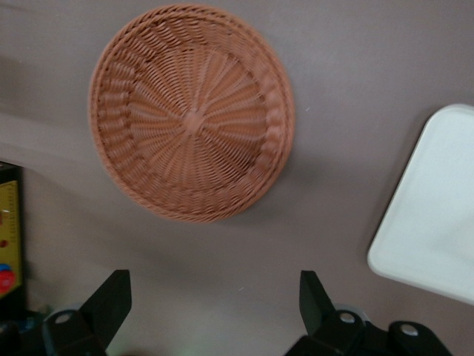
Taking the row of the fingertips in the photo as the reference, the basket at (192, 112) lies above it.
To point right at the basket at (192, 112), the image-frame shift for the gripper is up.
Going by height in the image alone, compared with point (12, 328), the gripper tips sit higher.
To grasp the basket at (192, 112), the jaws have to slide left.
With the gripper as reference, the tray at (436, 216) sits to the right.
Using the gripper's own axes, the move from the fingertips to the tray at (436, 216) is 30.5 cm right, 4.1 cm down and 25.2 cm forward.
